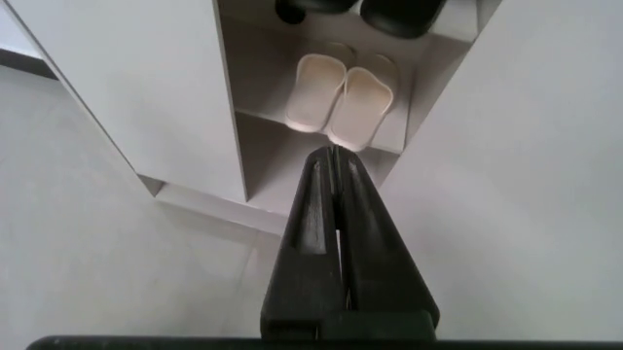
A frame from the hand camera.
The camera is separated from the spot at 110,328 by 56 cm.
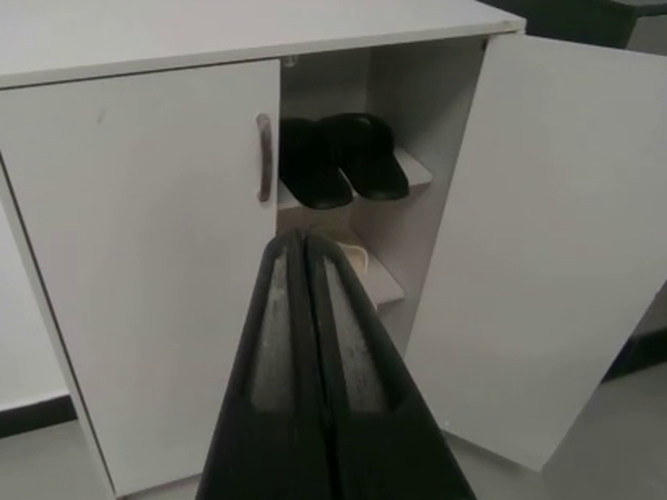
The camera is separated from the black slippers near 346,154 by 56 cm.
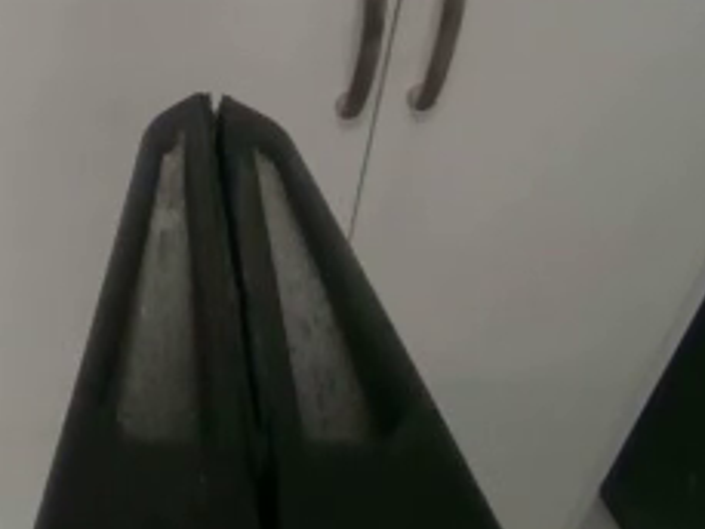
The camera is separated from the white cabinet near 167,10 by 33 cm.
